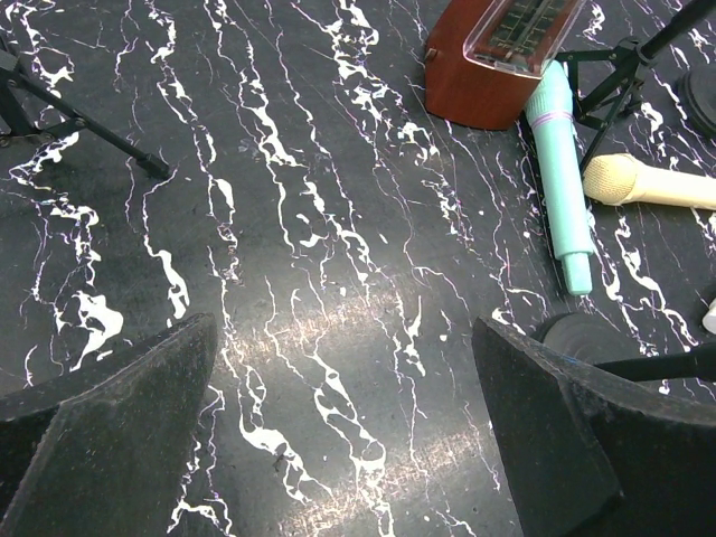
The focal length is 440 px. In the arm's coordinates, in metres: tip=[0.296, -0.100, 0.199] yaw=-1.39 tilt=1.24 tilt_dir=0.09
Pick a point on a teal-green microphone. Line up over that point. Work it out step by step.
Teal-green microphone: at (548, 111)
Going straight down, the gripper lands at: (281, 381)
Gap right in the picture ≈ 0.234 m
Gap up in the picture ≈ 0.257 m
Picture right, in the arm's axes = (cos(yaw), sin(yaw)) = (cos(-1.39), sin(-1.39)) = (0.180, -0.984)
Picture up, in the arm's axes = (-sin(yaw), cos(yaw)) = (0.984, 0.180)
Move = gap right * picture right + gap up * picture up = 0.234 * (0.180, -0.984) + 0.257 * (0.984, 0.180) = (0.295, -0.184) m
Target = tip + move = (0.296, -0.100) + (0.295, -0.184) = (0.591, -0.284) m
Distance to move = sqrt(0.295^2 + (-0.184)^2) = 0.348 m
Lined up to begin with (within 0.02 m)? 0.348 >= 0.02, so no
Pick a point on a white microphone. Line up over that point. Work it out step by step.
White microphone: at (618, 179)
Going straight down, the gripper lands at: (281, 381)
Gap right in the picture ≈ 0.294 m
Gap up in the picture ≈ 0.188 m
Picture right, in the arm's axes = (cos(yaw), sin(yaw)) = (cos(-1.39), sin(-1.39)) = (0.180, -0.984)
Picture up, in the arm's axes = (-sin(yaw), cos(yaw)) = (0.984, 0.180)
Move = gap right * picture right + gap up * picture up = 0.294 * (0.180, -0.984) + 0.188 * (0.984, 0.180) = (0.238, -0.255) m
Target = tip + move = (0.296, -0.100) + (0.238, -0.255) = (0.534, -0.355) m
Distance to move = sqrt(0.238^2 + (-0.255)^2) = 0.349 m
Lined up to begin with (within 0.02 m)? 0.349 >= 0.02, so no
